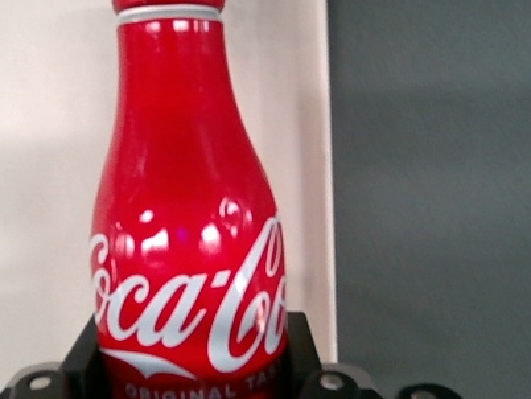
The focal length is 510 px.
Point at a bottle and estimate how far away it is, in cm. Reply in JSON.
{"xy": [185, 239], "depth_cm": 11.2}
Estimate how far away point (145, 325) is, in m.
0.11
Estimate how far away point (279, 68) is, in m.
0.19
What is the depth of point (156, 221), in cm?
11.3
